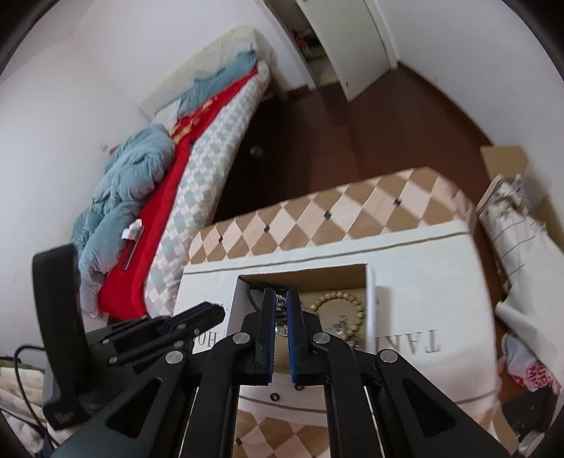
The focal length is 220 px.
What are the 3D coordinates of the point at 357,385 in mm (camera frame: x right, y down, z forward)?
(23, 43, 50)

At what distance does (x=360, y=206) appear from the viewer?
341 mm

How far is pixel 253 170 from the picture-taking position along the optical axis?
1416 millimetres

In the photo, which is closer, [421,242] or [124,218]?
[421,242]

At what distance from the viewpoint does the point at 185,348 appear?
0.427 feet

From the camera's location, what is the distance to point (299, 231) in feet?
1.24

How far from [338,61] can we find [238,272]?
5.099ft

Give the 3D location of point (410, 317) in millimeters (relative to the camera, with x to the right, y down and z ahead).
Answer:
(163, 98, 223)

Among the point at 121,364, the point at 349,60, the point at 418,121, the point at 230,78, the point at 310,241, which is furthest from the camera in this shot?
the point at 230,78

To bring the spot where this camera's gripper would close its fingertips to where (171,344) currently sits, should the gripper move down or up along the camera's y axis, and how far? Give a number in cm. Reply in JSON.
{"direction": "down", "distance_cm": 3.9}

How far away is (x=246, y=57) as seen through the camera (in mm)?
1317

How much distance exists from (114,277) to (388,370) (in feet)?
2.69

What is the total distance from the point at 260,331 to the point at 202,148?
86.5 cm

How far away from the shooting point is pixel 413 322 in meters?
0.22

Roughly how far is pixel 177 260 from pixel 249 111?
0.90 m

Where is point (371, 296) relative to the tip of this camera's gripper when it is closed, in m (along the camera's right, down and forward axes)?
(0.090, 0.021, 0.070)

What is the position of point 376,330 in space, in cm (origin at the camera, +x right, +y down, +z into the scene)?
(12.1, 11.4, 23.7)

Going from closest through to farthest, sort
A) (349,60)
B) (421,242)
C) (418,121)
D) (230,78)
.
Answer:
1. (421,242)
2. (418,121)
3. (349,60)
4. (230,78)

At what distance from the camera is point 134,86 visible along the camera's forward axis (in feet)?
5.22

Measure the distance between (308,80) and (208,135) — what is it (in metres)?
1.51

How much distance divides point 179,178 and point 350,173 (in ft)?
2.56

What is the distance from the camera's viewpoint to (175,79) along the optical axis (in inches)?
62.27

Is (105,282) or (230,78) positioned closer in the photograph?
(105,282)

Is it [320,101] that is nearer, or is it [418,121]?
[418,121]

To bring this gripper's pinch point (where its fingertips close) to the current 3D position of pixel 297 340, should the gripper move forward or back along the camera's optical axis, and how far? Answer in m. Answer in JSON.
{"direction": "back", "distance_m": 0.053}

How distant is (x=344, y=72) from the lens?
3.833ft

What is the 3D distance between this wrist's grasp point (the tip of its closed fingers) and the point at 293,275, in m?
0.14
